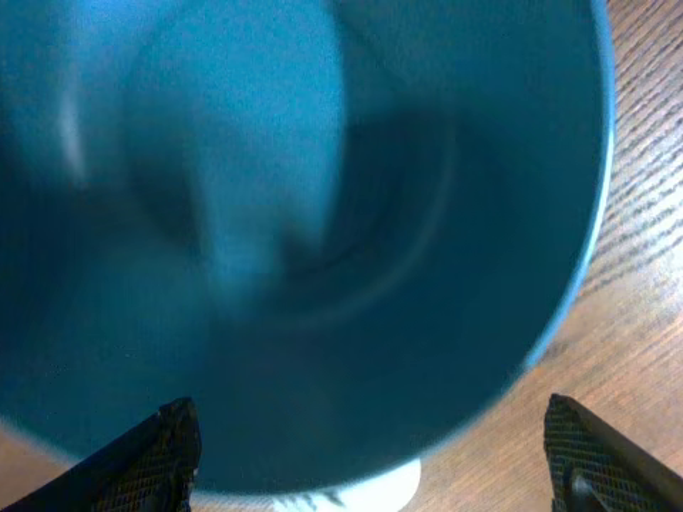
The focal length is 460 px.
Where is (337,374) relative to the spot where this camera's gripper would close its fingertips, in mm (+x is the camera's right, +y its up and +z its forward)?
(-5, -5, 59)

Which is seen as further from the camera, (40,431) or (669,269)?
(669,269)

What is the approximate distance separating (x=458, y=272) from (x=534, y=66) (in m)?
0.063

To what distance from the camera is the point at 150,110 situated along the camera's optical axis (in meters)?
0.155

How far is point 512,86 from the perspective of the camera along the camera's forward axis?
0.399 ft

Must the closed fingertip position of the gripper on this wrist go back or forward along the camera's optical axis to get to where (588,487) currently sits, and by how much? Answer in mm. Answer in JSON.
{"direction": "back", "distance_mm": 18}

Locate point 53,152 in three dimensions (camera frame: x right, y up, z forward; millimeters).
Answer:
(-94, 34, 153)

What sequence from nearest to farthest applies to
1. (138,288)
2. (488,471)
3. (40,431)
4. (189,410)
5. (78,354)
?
(189,410), (40,431), (78,354), (138,288), (488,471)

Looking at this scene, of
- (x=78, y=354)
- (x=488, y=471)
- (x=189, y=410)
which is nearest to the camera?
(x=189, y=410)

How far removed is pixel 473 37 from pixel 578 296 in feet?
0.314

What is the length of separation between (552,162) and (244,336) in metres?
0.115

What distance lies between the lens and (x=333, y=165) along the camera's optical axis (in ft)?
0.506

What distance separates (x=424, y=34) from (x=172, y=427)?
0.120 metres

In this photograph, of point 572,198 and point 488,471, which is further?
point 488,471

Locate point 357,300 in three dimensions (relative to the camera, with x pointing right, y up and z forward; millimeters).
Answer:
(6, -16, 165)

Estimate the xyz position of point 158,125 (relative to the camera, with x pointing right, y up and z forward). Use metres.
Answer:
(-0.061, 0.044, 0.156)

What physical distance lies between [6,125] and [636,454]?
0.583ft

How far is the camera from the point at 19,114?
145 mm

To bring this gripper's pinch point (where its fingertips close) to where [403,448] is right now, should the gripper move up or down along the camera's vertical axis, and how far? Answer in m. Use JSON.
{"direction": "down", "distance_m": 0.019}

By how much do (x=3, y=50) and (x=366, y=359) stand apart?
0.473 ft

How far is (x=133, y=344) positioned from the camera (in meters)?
0.152

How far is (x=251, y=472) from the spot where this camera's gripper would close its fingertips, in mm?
53

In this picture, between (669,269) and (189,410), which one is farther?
(669,269)

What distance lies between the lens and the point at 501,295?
0.131 metres

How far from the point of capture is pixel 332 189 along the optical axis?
157 millimetres

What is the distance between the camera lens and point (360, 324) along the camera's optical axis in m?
0.162

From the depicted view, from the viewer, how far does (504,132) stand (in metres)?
0.129
